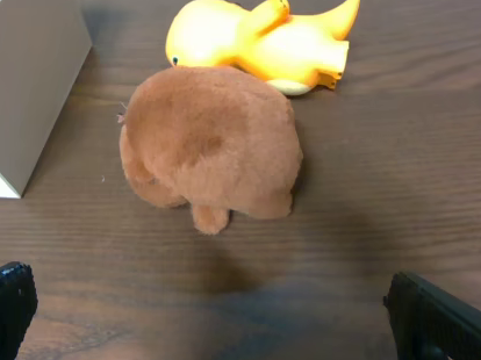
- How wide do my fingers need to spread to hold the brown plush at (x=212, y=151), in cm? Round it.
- 10 cm
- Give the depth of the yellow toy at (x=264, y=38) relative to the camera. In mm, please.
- 268 mm
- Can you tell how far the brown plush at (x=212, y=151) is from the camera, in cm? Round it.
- 19 cm
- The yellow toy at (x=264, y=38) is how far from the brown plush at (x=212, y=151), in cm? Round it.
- 12 cm
